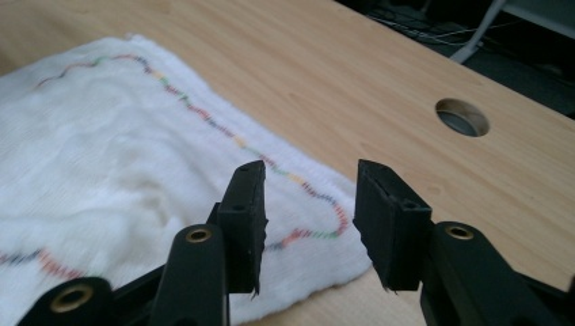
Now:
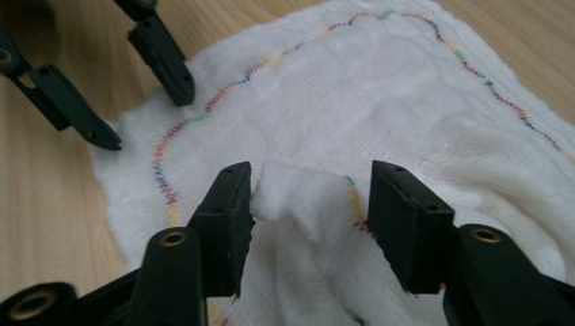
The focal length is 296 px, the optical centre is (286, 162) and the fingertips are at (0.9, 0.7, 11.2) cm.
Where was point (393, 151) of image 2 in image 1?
[74, 178]
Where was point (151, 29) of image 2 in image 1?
out of view
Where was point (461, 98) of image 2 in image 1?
[144, 118]
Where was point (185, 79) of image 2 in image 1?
out of view
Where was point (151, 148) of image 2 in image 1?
out of view
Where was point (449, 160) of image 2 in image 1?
[119, 172]
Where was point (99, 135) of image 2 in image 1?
out of view
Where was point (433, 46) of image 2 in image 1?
[137, 79]
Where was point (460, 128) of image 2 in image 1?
[117, 145]
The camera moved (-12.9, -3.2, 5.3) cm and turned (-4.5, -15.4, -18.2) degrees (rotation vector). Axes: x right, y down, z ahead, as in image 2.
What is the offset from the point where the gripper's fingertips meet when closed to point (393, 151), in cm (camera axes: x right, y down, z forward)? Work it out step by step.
Same point in image 1: (74, 178)
Lens distortion: small
With the camera's turn undone = (74, 178) rotated by (4.5, 15.4, 18.2) degrees = (183, 107)
Parallax in x = 183 − 393 = -210 px
Pixels from centre = 183 − 286 = -103 px
Depth = (focal length × move right − pixels from centre × move ahead) / parallax = (296 × (-12.9) − (-103) × 5.3) / (-210) = (-3818.4 − (-545.9)) / (-210) = -3272.5 / (-210) = 15.6 cm
Right of the camera = (x − centre x) × depth / focal length = (393 − 286) × 15.6 / 296 = 5.6 cm
Down from the camera = (y − centre y) × depth / focal length = (151 − 162) × 15.6 / 296 = -0.6 cm
Offset = (right, down, depth) − fingertips = (5.6, -0.6, 15.6) − (0.9, 0.7, 11.2) = (4.7, -1.3, 4.4) cm
Between the fingers? no
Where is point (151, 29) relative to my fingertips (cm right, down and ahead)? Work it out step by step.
Same point in image 1: out of view, so can't triangulate
Depth ≈ 13.4 cm
Right of the camera = (x − centre x) × depth / focal length = (151 − 286) × 13.4 / 296 = -6.1 cm
Down from the camera = (y − centre y) × depth / focal length = (29 − 162) × 13.4 / 296 = -6.0 cm
Offset = (right, down, depth) − fingertips = (-6.1, -6.0, 13.4) − (0.9, 0.7, 11.2) = (-7.0, -6.7, 2.2) cm
Between the fingers? no
